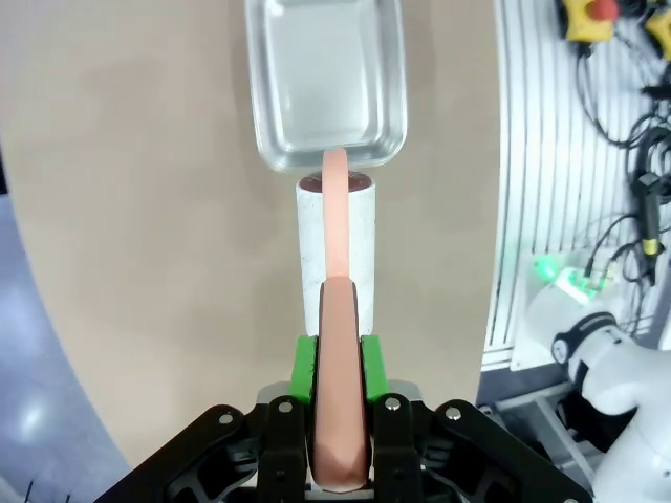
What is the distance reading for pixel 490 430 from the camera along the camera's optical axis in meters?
0.089

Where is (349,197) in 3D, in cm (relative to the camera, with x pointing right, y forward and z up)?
(0.7, 18.2, 2.9)

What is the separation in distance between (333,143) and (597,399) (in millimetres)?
497

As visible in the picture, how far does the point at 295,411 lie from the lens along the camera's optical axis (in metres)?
0.100

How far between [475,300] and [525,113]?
0.298 metres

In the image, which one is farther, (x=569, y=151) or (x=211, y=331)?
(x=569, y=151)

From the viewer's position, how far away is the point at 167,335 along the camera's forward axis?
17.29 inches

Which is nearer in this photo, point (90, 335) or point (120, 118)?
point (120, 118)

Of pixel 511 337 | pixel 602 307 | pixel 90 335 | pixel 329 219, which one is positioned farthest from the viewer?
pixel 511 337

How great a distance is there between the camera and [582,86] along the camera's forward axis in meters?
0.476

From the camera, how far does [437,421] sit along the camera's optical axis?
96 millimetres

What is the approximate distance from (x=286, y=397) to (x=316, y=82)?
316 millimetres

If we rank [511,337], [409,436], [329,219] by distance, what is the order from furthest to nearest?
[511,337]
[329,219]
[409,436]

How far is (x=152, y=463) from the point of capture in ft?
0.253

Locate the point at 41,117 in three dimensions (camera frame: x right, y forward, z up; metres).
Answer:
(-0.337, 0.325, 0.161)

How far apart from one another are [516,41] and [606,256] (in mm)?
404

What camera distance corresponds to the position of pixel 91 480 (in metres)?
1.792

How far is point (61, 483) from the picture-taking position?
1.830 m

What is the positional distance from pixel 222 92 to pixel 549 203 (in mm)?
516

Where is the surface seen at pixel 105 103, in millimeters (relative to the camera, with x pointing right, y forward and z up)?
(-242, 330, 163)

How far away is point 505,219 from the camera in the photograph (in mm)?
561

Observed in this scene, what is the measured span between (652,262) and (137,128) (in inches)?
35.18
